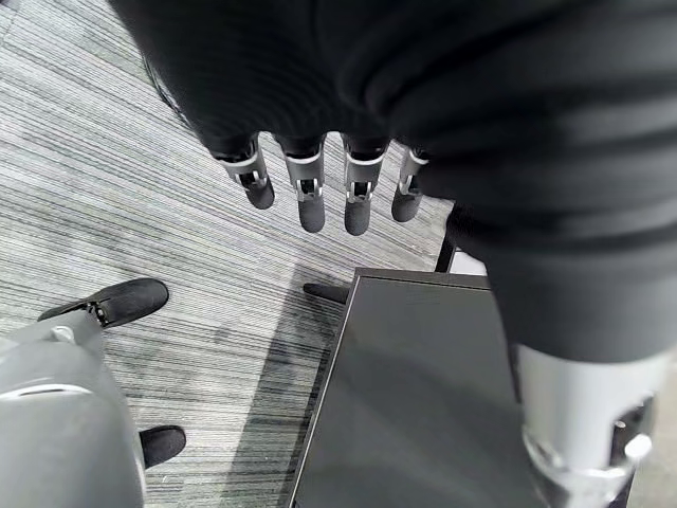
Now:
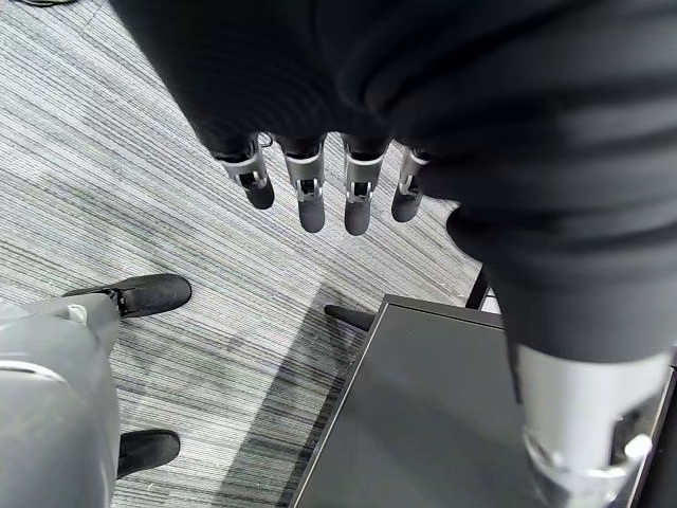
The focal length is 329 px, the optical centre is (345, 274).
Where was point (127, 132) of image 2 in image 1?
[71, 141]
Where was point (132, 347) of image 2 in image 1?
[120, 355]
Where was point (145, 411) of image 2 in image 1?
[145, 412]
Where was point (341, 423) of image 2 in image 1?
[331, 393]
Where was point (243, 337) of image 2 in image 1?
[228, 327]
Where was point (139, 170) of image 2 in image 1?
[90, 179]
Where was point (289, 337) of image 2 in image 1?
[273, 320]
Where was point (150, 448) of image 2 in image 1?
[157, 444]
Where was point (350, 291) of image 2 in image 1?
[325, 267]
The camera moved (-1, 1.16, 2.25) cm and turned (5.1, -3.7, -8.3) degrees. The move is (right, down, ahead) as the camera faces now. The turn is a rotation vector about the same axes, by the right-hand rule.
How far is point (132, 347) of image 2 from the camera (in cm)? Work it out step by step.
Same point in image 1: (120, 355)
Lens distortion: small
Without the rotation = (120, 355) rotated by (-5.1, 3.7, 8.3) degrees = (134, 351)
Shift in y = 351 - 347 = 4 px, too small to triangulate
Depth by eye ≈ 53.9 cm
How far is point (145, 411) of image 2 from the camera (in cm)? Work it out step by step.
Same point in image 1: (145, 412)
Lens distortion: small
Without the rotation = (145, 412) rotated by (-5.1, 3.7, 8.3) degrees = (147, 412)
Shift in x = 147 - 145 = 2 px, too small to triangulate
Depth by eye ≈ 56.0 cm
